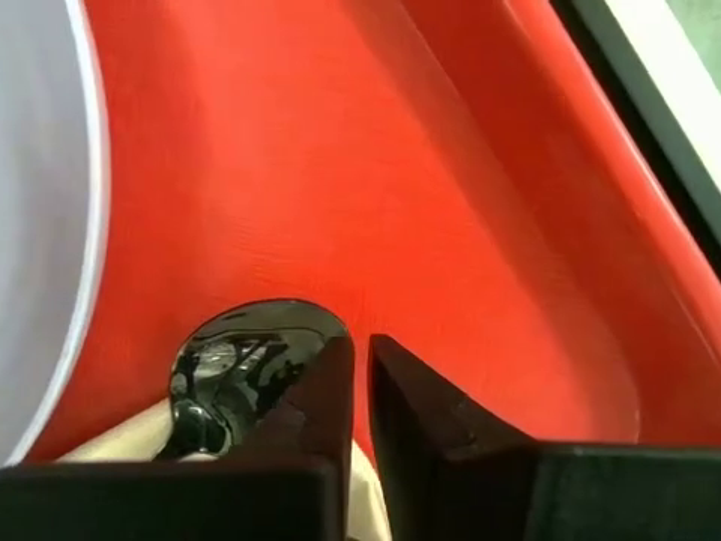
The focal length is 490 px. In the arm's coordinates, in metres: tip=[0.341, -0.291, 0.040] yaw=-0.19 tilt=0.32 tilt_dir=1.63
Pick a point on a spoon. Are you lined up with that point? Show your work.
Spoon: at (245, 355)
Going straight down, the gripper lands at: (352, 329)
Gap right in the picture ≈ -0.028 m
Gap up in the picture ≈ -0.004 m
Picture right, in the arm's axes = (cos(yaw), sin(yaw)) = (cos(-0.19), sin(-0.19)) = (0.982, -0.189)
Picture up, in the arm's axes = (-sin(yaw), cos(yaw)) = (0.189, 0.982)
Move = gap right × picture right + gap up × picture up = -0.028 × (0.982, -0.189) + (-0.004) × (0.189, 0.982) = (-0.028, 0.001) m
New position = tip + move = (0.341, -0.291) + (-0.028, 0.001) = (0.313, -0.290) m
Length of the move = √((-0.028)² + 0.001²) = 0.028 m
Lined up (within 0.02 m)? 0.028 ≥ 0.02, so no
